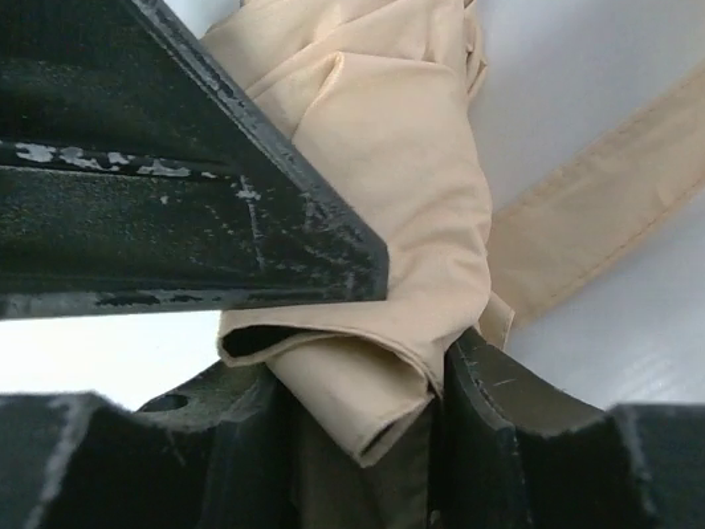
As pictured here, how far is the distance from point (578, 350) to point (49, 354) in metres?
0.222

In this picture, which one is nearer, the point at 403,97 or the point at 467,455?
the point at 467,455

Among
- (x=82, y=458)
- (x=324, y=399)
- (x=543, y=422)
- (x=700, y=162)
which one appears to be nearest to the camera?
(x=82, y=458)

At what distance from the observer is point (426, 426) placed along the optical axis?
0.110 metres

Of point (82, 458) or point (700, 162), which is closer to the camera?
point (82, 458)

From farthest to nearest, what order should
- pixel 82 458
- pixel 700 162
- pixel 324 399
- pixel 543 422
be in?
pixel 700 162 > pixel 324 399 > pixel 543 422 > pixel 82 458

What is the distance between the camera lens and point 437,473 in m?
0.114

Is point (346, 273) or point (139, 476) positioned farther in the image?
point (346, 273)

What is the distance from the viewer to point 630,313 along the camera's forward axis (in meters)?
0.147

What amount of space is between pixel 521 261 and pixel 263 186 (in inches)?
3.57

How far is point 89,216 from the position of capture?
10.3 cm

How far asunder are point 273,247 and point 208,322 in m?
0.112

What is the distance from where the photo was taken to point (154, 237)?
10.5 centimetres

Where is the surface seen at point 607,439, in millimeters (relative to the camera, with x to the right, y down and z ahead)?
(20, 14, 40)

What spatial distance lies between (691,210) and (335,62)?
106 millimetres

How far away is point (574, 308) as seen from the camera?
15.4 centimetres

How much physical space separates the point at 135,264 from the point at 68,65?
3.9 cm

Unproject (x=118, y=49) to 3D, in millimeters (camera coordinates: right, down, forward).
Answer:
(-44, -40, 98)

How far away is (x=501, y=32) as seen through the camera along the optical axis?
0.161 m

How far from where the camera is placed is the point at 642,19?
14.4 cm

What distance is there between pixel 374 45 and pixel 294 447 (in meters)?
0.094

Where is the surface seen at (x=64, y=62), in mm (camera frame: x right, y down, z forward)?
(-53, -37, 97)

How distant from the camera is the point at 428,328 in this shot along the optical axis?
0.108 m
